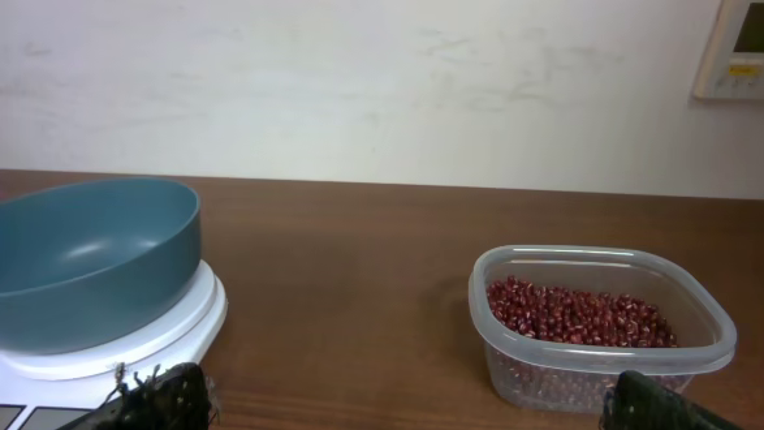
side shift to align with the bowl at (99, 239): 10.8 in to the left
lateral correction for the scale at (56, 386): left
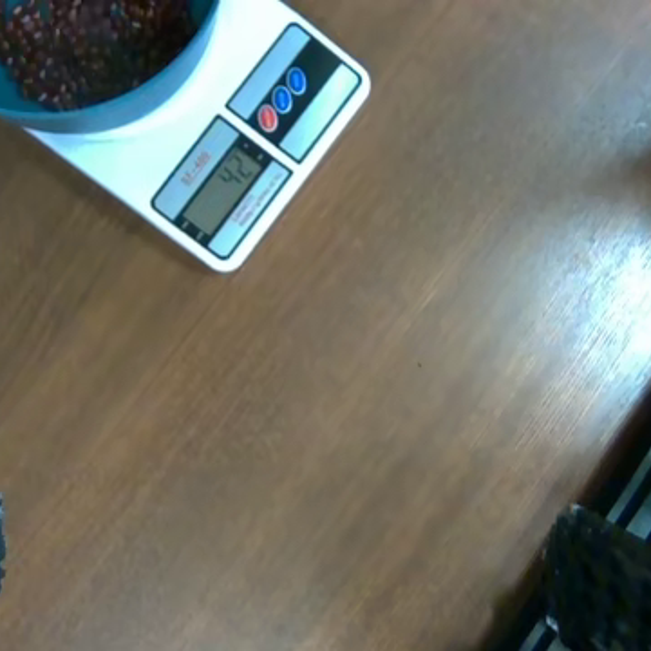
side shift to align with the display at (237, 172): 1.1 in to the left
